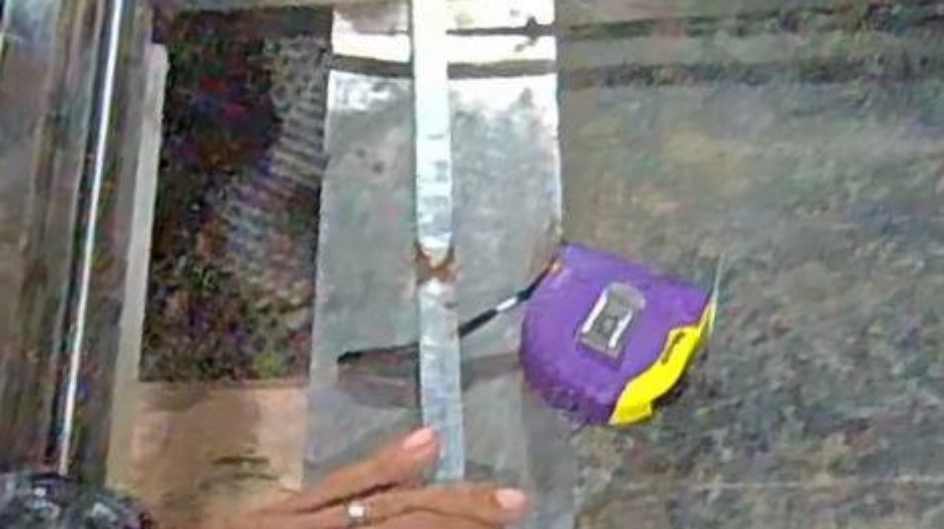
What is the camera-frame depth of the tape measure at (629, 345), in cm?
50.1
